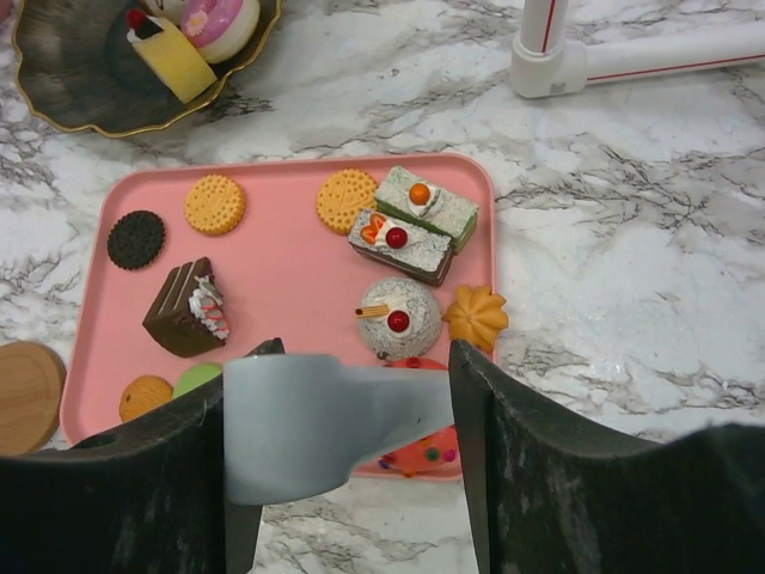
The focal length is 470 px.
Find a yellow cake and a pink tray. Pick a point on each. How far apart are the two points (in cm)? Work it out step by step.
Yellow cake: at (173, 54), depth ≈ 35.0 cm
Pink tray: at (287, 269), depth ≈ 34.4 cm
Difference across the image ≈ 18.5 cm
Depth difference = 35.0 − 34.4 = 0.6 cm
Straight-line distance = √(difference across the image² + depth difference²) = √(18.5² + 0.6²) = 18.5 cm
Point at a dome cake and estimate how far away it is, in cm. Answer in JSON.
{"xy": [401, 317], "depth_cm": 28.3}
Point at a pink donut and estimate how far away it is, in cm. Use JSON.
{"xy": [218, 18], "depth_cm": 36.0}
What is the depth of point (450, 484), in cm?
29.2
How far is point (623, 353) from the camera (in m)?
0.29
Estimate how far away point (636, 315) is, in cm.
29.8
